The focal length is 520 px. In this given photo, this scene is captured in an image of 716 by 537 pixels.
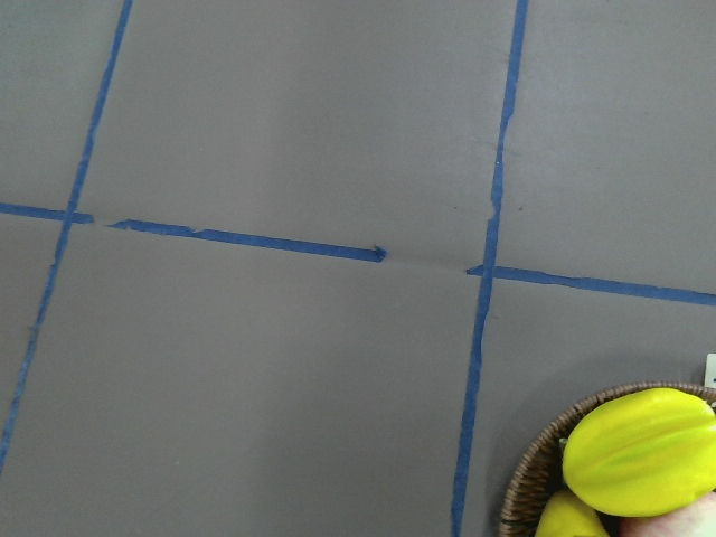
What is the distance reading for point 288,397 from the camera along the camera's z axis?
0.434m

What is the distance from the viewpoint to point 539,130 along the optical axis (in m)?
0.455

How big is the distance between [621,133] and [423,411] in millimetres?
291

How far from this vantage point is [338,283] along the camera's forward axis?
1.473 ft

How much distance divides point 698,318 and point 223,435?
0.396 metres

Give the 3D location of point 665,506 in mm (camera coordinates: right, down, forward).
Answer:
(188, 147, 316)

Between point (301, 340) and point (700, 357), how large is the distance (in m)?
0.318

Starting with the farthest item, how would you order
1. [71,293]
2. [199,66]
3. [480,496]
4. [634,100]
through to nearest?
1. [199,66]
2. [71,293]
3. [634,100]
4. [480,496]

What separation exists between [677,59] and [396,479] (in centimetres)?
43.3

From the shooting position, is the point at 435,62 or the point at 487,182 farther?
the point at 435,62

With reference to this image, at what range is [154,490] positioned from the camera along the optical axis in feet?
1.415

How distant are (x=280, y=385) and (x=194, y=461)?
95 millimetres

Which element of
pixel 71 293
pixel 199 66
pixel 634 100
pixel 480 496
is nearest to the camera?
pixel 480 496

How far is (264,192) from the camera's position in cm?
47.5

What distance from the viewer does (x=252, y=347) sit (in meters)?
0.447

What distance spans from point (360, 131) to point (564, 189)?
18.7cm

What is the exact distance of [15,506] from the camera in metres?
0.443

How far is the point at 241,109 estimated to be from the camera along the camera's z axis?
497 mm

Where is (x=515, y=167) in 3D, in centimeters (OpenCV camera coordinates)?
(13.6, -8.7, 45.1)

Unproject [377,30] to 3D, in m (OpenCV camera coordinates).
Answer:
(0.017, -0.226, 0.496)

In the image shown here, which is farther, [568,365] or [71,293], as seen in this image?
[71,293]

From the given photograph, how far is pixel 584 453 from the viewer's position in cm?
34.3

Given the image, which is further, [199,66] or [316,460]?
[199,66]
